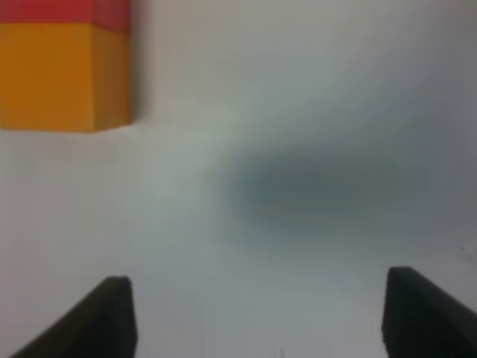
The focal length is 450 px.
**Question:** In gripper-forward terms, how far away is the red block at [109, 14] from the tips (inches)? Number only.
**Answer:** 4.0

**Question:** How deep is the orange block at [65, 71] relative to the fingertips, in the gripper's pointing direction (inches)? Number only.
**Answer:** 3.1

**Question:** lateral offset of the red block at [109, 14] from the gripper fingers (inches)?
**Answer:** left 2.1

